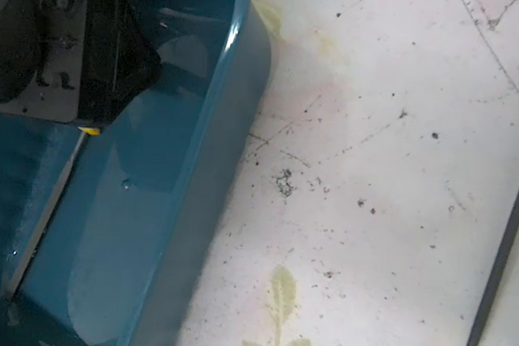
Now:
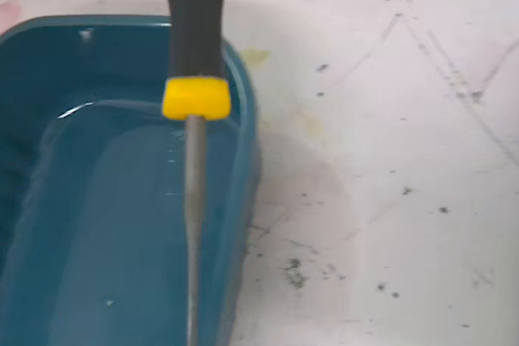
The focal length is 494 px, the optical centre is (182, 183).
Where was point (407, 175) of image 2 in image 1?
[406, 99]
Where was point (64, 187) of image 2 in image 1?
hidden
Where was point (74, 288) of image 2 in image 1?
[98, 177]
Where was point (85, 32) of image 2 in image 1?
out of view
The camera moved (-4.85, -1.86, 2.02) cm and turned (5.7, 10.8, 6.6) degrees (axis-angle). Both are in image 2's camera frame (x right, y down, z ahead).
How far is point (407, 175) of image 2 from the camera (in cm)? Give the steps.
Same point in image 1: (406, 99)
Lens distortion: small, but non-square pixels can throw off triangulation
Depth by eye ≈ 23.1 cm
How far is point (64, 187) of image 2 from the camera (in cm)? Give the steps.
Same point in image 1: hidden, so can't triangulate
Depth by eye ≈ 29.7 cm
